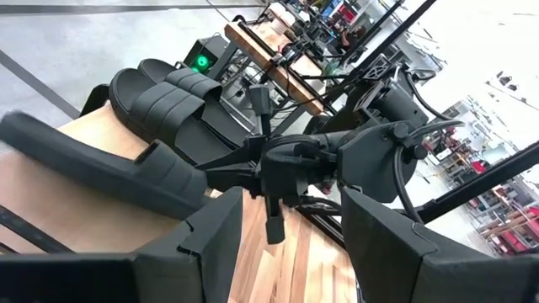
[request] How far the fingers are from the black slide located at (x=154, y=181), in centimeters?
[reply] 25.7 cm.
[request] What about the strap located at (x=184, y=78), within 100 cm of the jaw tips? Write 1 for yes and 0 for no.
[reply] 1
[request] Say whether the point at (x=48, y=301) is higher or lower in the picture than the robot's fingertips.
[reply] Lower.
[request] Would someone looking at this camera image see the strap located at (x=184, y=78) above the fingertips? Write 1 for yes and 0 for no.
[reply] 1.
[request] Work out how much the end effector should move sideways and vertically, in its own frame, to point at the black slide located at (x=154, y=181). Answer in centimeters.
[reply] 14.8 cm left, then 8.4 cm down.
